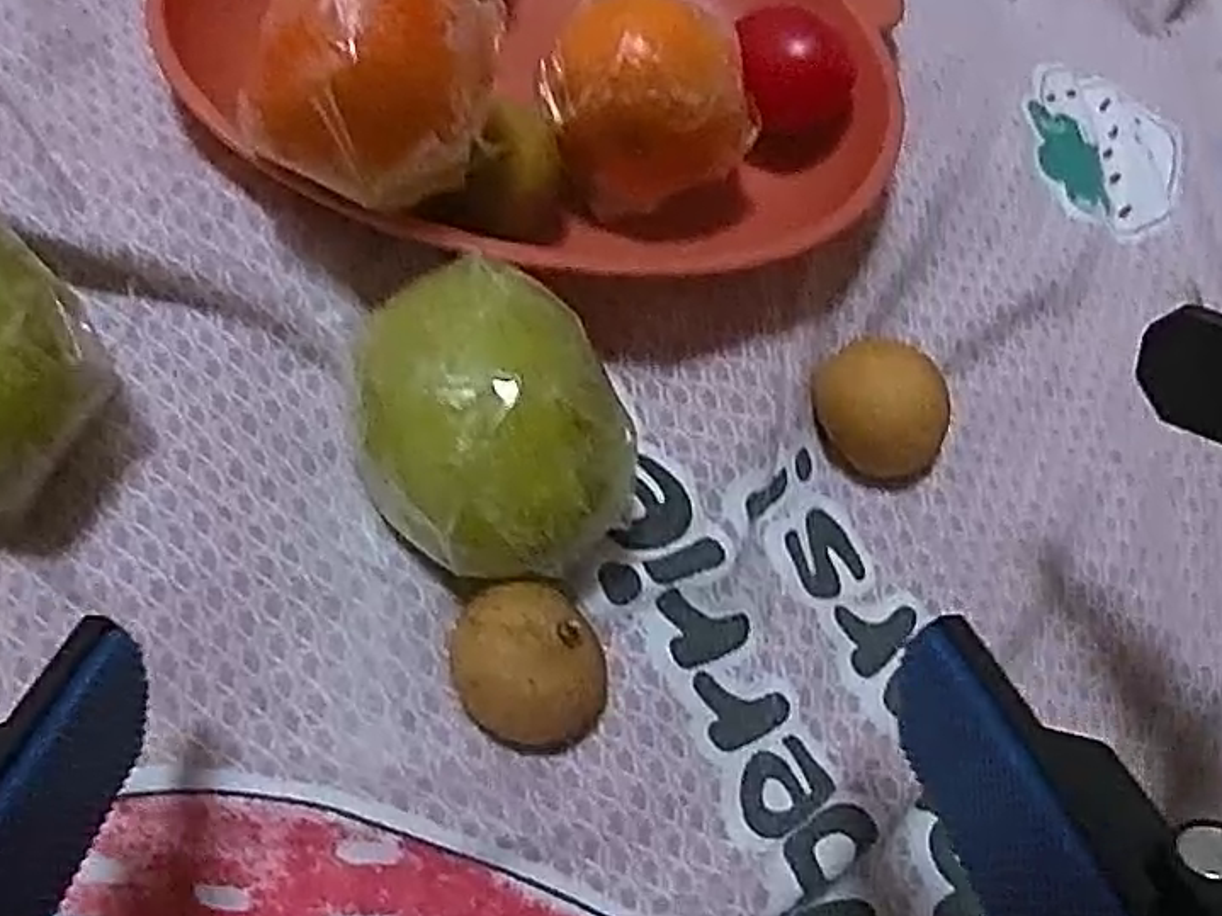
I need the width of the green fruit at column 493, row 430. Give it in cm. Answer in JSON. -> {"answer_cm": 3.9}
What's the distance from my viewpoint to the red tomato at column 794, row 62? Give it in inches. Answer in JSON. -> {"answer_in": 8.0}
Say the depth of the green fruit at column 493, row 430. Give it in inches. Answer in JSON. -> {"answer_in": 5.8}
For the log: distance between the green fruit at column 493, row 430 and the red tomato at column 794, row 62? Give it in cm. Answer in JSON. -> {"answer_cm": 10.8}
